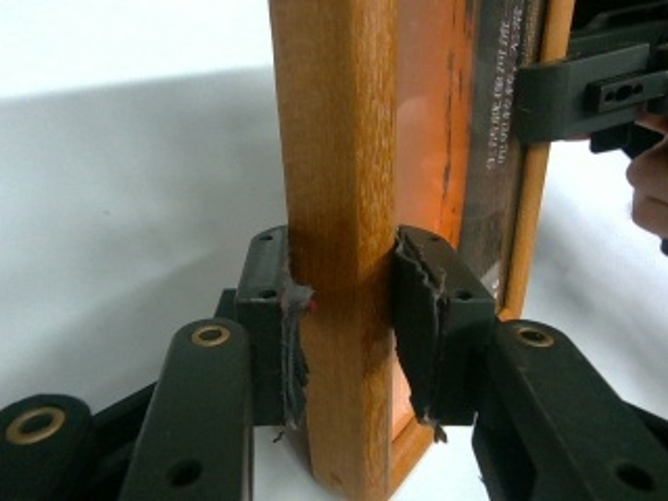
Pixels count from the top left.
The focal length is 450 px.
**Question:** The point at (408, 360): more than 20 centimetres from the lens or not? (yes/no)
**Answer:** no

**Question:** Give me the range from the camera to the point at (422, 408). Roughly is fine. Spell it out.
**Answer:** eight centimetres

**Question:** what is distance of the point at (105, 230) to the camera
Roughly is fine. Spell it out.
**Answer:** fifteen centimetres

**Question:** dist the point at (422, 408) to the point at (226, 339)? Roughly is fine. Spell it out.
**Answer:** four centimetres

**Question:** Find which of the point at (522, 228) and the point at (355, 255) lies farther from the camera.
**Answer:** the point at (522, 228)

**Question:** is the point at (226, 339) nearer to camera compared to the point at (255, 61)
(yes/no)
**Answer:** yes

